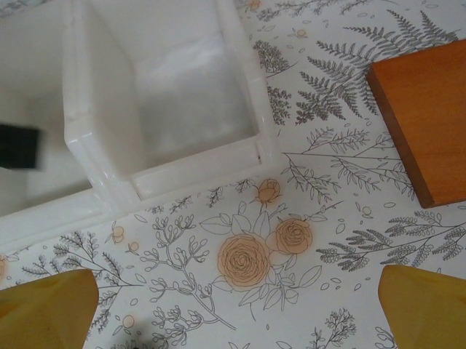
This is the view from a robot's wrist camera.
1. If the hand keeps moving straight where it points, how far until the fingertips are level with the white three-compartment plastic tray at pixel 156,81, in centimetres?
22.4 cm or so.
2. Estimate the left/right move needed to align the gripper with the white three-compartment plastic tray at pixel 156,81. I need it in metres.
Close to 0.078 m to the left.
